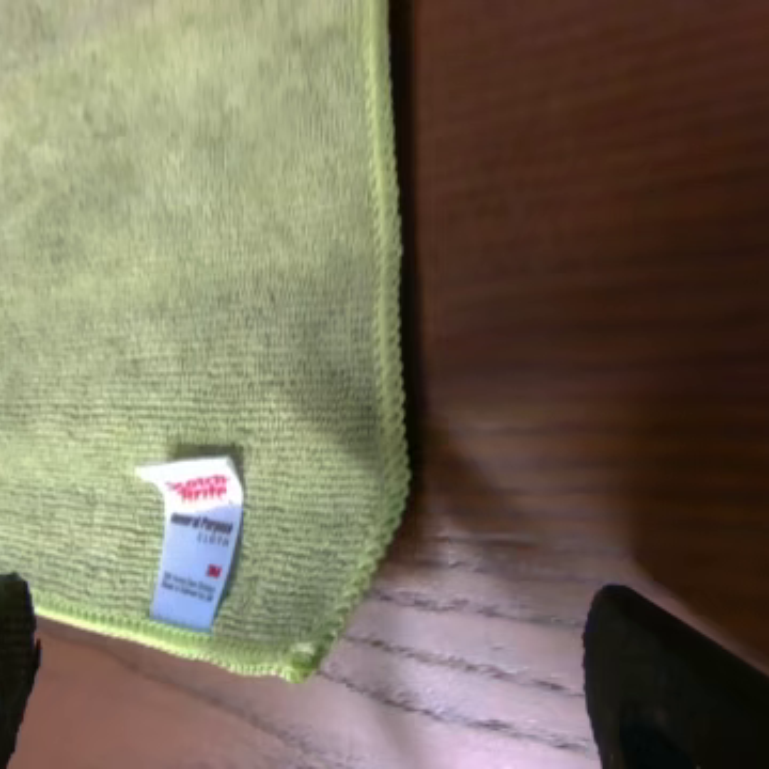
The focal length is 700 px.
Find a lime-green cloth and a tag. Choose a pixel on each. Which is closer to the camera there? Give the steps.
Lime-green cloth: pixel (43, 253), depth: about 17.5 cm
Tag: pixel (195, 481), depth: about 14.8 cm
Comparison: 14.8 < 17.5
Answer: tag
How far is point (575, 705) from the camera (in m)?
0.113
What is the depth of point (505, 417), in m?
0.119
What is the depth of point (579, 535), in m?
0.113
